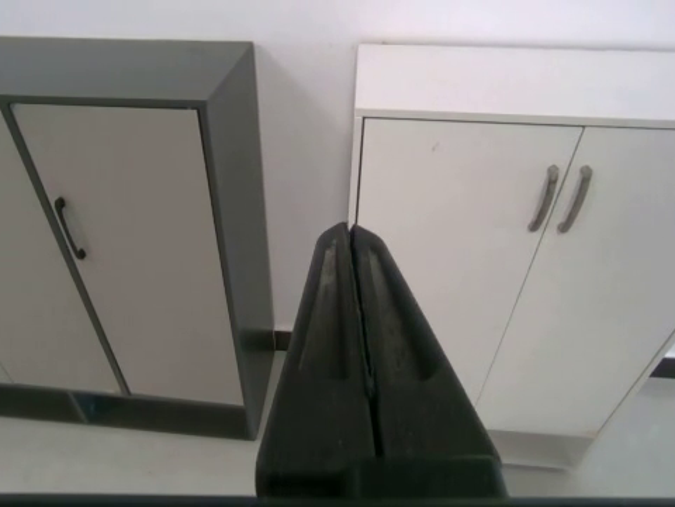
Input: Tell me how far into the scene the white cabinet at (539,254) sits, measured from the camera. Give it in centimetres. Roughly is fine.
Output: Approximately 64 cm.
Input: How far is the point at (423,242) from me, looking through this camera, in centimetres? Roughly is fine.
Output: About 64 cm from the camera.
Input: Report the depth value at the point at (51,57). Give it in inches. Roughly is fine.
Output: It's 26 in away.
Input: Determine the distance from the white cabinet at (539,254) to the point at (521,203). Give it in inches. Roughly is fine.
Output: About 4 in apart.
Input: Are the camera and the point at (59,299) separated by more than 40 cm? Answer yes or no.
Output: yes
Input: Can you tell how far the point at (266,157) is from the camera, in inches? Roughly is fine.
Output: The camera is 34 in from the point at (266,157).
